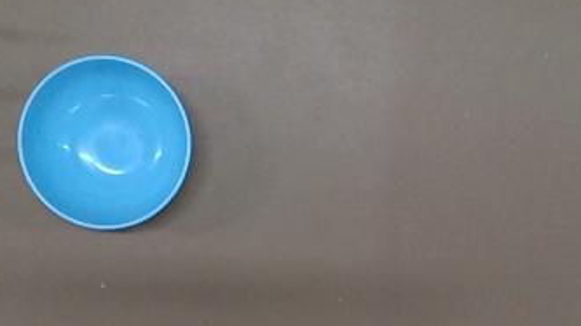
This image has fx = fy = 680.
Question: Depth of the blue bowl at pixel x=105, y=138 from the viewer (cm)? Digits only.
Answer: 56.2

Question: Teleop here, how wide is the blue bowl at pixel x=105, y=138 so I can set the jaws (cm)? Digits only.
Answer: 13.8

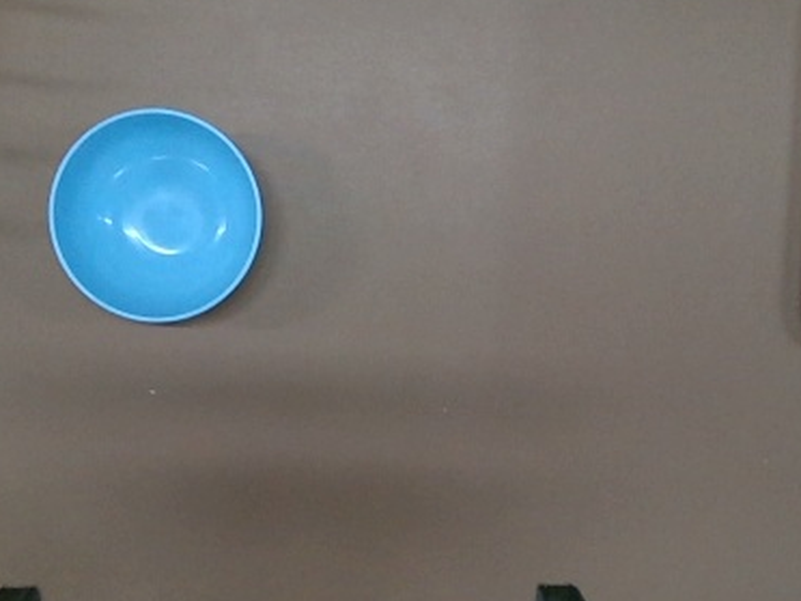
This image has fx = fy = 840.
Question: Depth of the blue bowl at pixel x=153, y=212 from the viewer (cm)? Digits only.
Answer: 56.4

